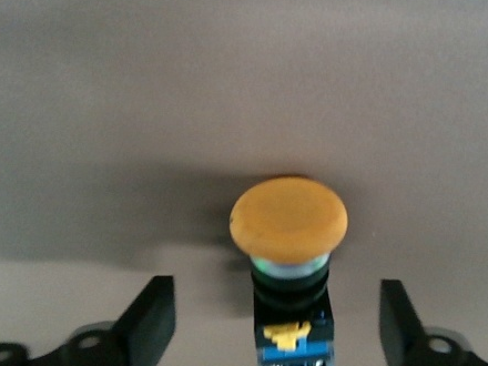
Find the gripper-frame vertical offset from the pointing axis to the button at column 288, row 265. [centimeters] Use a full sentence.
The vertical component of the button at column 288, row 265's offset from the gripper axis, in the wrist image, is 2.6 centimetres up.

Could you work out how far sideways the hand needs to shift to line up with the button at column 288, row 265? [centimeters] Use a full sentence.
To line the gripper up with the button at column 288, row 265, it needs to move 0.5 centimetres to the right.

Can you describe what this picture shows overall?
A push button with a rounded orange cap and a black body is seen against a plain grey surface, with yellow and blue parts at its lower end. Two black gripper fingers reach in at the bottom corners, one on each side of it. A soft shadow falls to the left of the cap.

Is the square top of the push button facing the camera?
The push button's top is round, not square.

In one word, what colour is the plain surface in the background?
Grey

